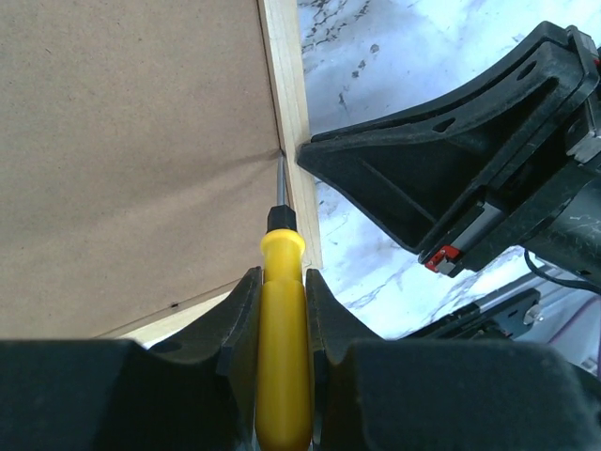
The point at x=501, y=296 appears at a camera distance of forty-two centimetres.
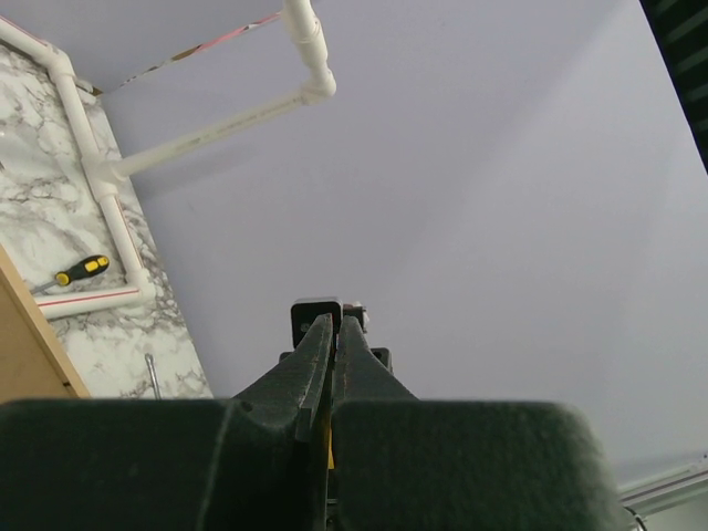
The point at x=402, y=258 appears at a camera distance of seventy-nine centimetres.
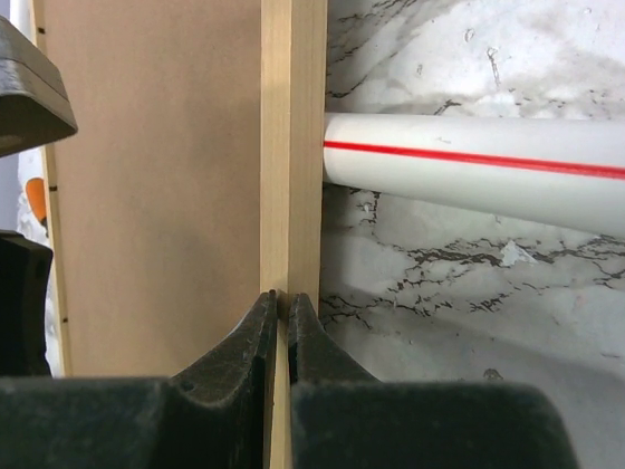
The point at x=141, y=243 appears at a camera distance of twenty-five centimetres.
